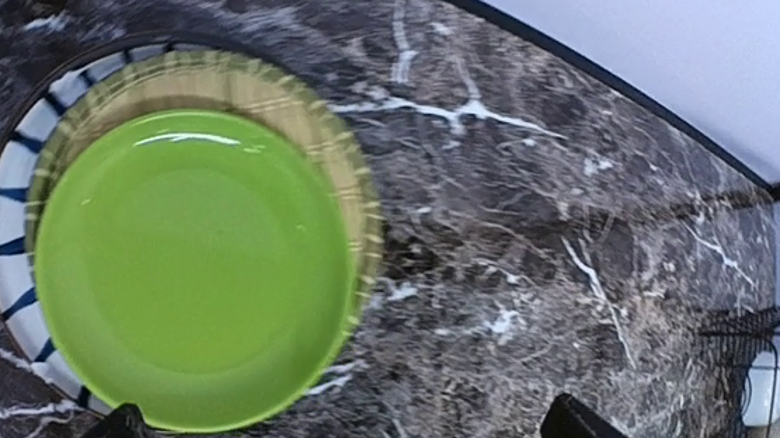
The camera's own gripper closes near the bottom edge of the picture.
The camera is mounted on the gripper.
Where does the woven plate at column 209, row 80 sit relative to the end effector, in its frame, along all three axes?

The move is 2.7 inches left, 1.4 inches up and 6.9 inches forward.

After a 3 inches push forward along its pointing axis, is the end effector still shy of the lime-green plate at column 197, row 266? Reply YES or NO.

YES

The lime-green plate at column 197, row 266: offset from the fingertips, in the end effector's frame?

In the gripper's frame, the offset from the fingertips to the lime-green plate at column 197, row 266 is 2.7 inches left, 1.6 inches down and 4.8 inches forward.

